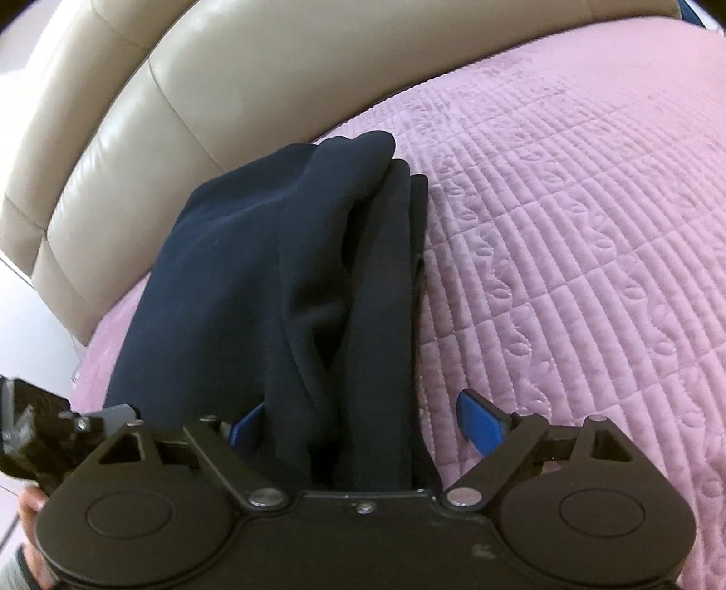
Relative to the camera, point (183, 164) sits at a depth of 0.523 m.
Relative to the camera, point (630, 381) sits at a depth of 0.108 m.
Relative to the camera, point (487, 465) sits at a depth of 0.064 m.
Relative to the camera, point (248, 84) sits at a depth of 0.421 m.
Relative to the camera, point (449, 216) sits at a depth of 0.225 m.
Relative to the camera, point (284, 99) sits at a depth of 0.449 m.
